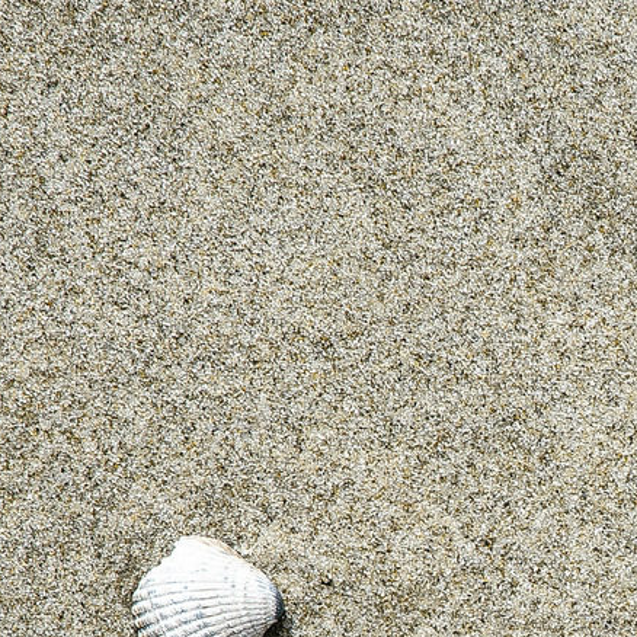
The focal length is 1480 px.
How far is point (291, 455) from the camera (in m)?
0.325
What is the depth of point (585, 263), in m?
0.329
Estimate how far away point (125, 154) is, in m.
0.328
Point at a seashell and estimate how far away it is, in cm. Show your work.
Position in the image: (204, 608)
Opposite edges: (137, 629), (275, 586)
Size in pixels = √((275 − 137)² + (629 − 586)²) = 145 px
True size ≈ 3.1 cm
Distance from the camera = focal length × true size ÷ size in pixels = 1480 × 3.1 ÷ 145 = 31.6 cm
